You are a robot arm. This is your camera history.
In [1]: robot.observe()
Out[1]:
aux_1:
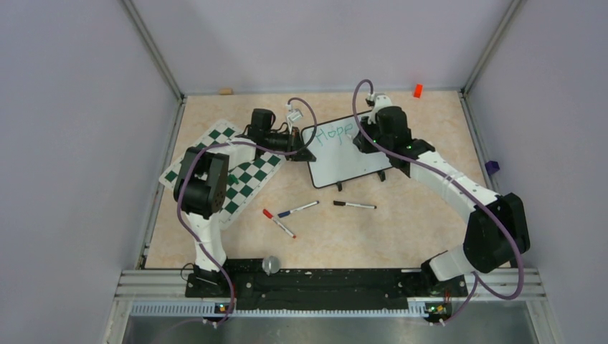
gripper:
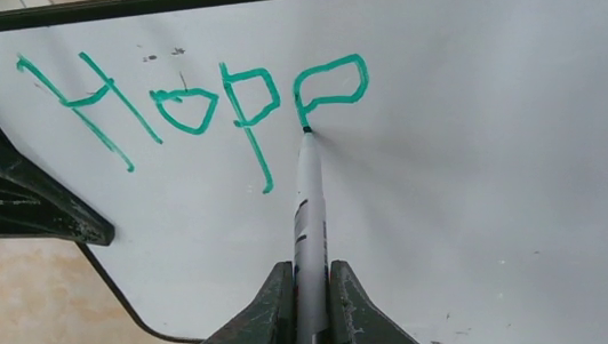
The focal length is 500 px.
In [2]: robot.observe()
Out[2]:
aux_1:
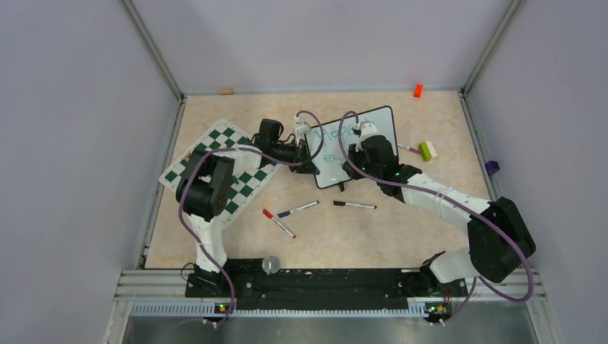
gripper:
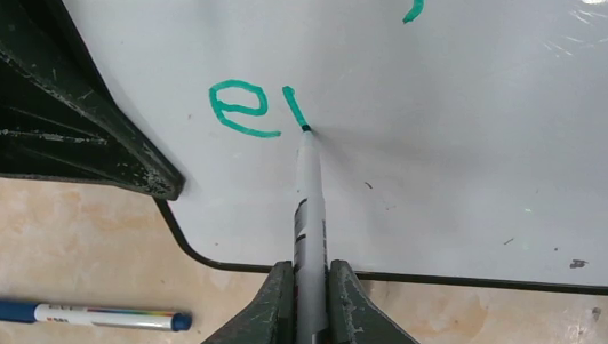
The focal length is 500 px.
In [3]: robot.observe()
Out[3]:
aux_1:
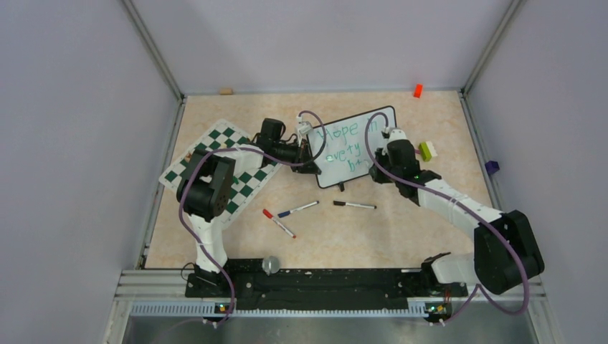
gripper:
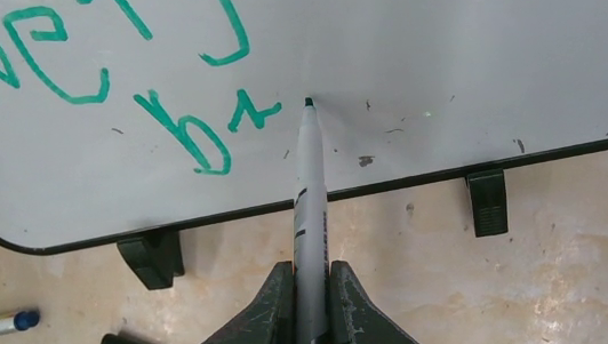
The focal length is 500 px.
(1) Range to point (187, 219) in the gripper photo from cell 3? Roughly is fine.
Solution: around 0.23 meters
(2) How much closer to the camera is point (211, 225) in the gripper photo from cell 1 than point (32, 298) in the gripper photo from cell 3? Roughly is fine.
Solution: 0.04 meters
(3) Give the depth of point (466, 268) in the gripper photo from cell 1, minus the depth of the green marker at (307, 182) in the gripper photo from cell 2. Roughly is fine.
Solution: 0.05 meters
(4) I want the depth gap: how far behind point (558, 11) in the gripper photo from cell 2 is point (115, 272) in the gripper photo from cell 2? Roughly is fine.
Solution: around 0.16 meters
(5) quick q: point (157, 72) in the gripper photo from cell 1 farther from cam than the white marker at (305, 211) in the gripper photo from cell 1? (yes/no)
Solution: yes
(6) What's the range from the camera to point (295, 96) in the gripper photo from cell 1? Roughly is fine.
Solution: around 0.18 meters
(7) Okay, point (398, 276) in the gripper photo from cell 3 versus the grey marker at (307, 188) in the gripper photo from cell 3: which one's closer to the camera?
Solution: the grey marker at (307, 188) in the gripper photo from cell 3
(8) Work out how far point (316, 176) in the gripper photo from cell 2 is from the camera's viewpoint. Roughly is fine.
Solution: around 0.17 meters
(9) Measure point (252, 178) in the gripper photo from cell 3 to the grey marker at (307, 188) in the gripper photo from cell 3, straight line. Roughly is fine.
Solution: around 0.06 meters
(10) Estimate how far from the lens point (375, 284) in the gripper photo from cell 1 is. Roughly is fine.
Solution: around 0.23 meters
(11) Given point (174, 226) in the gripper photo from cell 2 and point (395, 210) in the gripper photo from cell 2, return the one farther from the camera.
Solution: point (174, 226) in the gripper photo from cell 2
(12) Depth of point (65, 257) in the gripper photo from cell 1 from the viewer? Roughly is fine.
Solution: around 0.37 meters
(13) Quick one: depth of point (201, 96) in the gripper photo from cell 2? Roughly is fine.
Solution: around 0.18 meters
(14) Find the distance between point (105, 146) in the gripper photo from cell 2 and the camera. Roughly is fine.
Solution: around 0.20 meters
